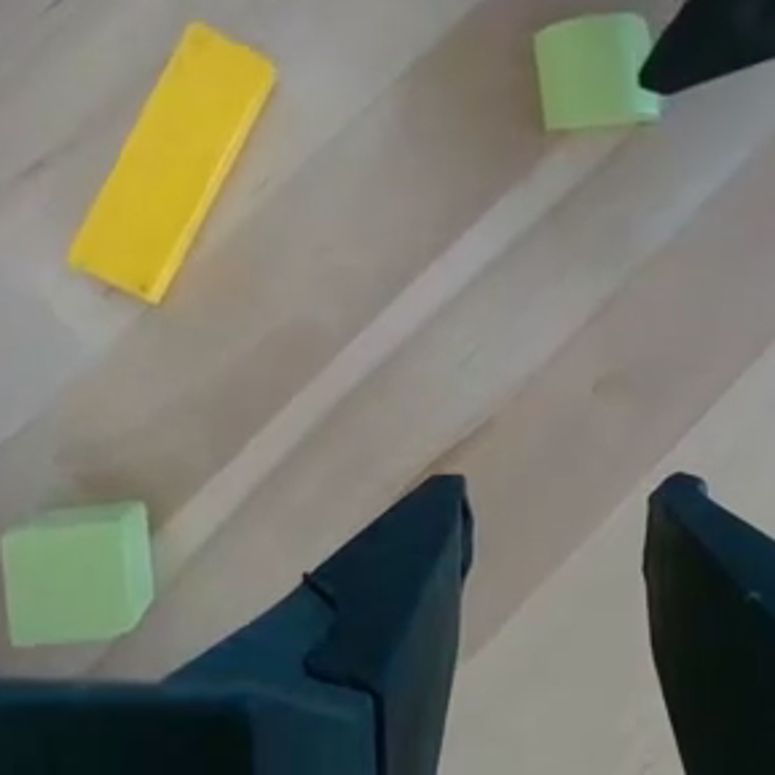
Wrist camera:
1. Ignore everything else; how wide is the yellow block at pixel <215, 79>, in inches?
About 1.0 inches.
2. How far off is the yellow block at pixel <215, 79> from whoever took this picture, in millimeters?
Roughly 239 millimeters from the viewpoint.
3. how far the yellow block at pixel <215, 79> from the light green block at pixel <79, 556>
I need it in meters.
It comes to 0.132 meters.
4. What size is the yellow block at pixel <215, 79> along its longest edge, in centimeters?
That's around 7.5 centimeters.
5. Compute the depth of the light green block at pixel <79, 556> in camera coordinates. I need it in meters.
Approximately 0.218 meters.
